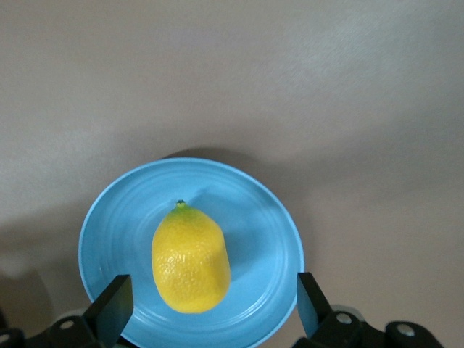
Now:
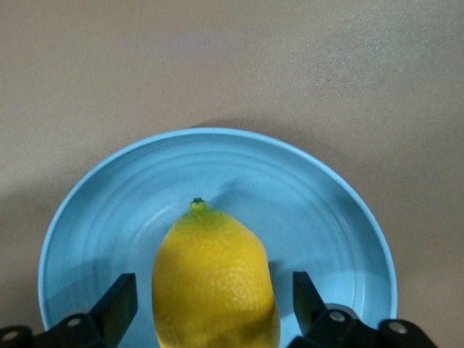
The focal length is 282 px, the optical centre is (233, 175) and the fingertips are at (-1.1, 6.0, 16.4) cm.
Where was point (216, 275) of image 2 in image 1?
[189, 246]
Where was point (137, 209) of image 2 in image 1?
[141, 205]
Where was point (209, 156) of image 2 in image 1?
[189, 172]
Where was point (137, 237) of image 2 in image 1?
[141, 223]
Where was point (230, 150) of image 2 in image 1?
[203, 169]
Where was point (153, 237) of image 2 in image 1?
[152, 223]
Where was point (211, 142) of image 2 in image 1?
[189, 165]
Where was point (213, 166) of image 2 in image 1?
[192, 178]
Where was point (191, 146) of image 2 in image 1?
[177, 166]
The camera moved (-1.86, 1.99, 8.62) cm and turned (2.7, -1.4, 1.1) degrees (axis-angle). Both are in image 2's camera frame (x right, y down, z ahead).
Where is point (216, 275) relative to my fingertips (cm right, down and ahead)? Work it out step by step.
In image 1: (189, 246)
Lens distortion: small
Corrected for the turn = (189, 246) rotated by (-2.7, 1.4, -1.1) degrees = (197, 261)
Shift in x = 197 - 216 = -19 px
Pixels from centre = 197 - 233 = -36 px
Depth = (focal length · move right - pixels from centre · move ahead) / shift = (282 · (-1.86) - (-36) · 8.62) / (-19) = (-524.52 - (-310.32)) / (-19) = -214.2 / (-19) = 11.3 cm
Right of the camera = (x - centre x) · depth / focal length = (216 - 233) · 11.3 / 282 = -0.7 cm
Down from the camera = (y - centre y) · depth / focal length = (275 - 175) · 11.3 / 282 = 4.0 cm
Offset = (right, down, depth) - fingertips = (-0.7, 4.0, 11.3) - (-1.1, 6.0, 16.4) = (0.4, -2.0, -5.1) cm
Between the fingers? no
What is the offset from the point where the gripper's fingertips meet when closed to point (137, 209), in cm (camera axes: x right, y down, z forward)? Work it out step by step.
In image 1: (141, 205)
Lens distortion: small
Corrected for the turn = (141, 205) rotated by (-2.7, 1.4, -1.1) degrees = (149, 220)
Shift in x = 149 - 137 = 12 px
Pixels from centre = 149 - 233 = -84 px
Depth = (focal length · move right - pixels from centre · move ahead) / shift = (282 · (-1.86) - (-84) · 8.62) / 12 = (-524.52 - (-724.08)) / 12 = 199.56 / 12 = 16.6 cm
Right of the camera = (x - centre x) · depth / focal length = (137 - 233) · 16.6 / 282 = -5.7 cm
Down from the camera = (y - centre y) · depth / focal length = (209 - 175) · 16.6 / 282 = 2.0 cm
Offset = (right, down, depth) - fingertips = (-5.7, 2.0, 16.6) - (-1.1, 6.0, 16.4) = (-4.6, -4.0, 0.2) cm
Between the fingers? no
